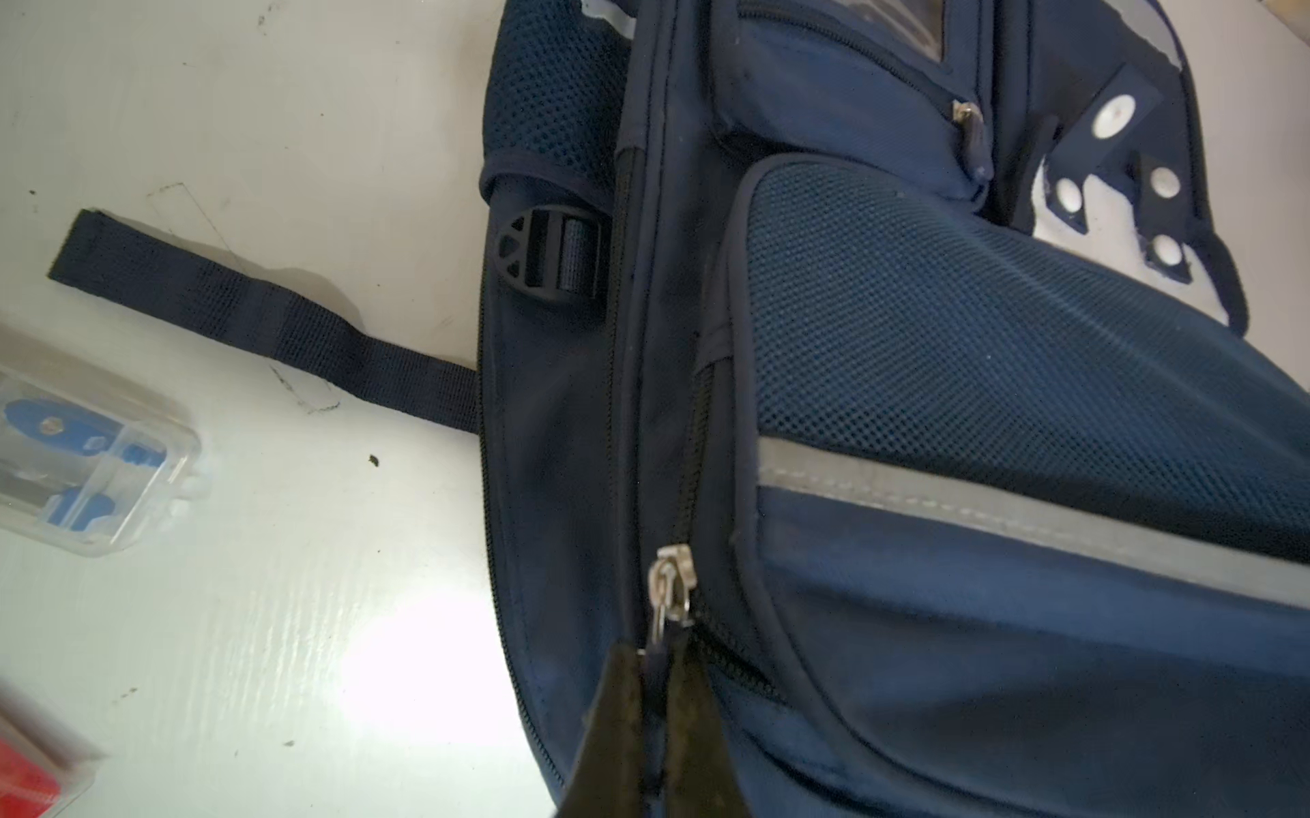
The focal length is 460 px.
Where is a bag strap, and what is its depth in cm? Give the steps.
Position in the image: (120, 265)
Opposite edges: (261, 355), (287, 289)
Apparent size = sqrt((287 - 261)**2 + (355 - 289)**2) = 71 px
Physical size ~ 2.4 cm
Distance = focal length * physical size / apparent size = 460 * 2.4 / 71 = 15.5 cm
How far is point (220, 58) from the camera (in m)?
0.17
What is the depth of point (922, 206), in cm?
13.4
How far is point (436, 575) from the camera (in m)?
0.19
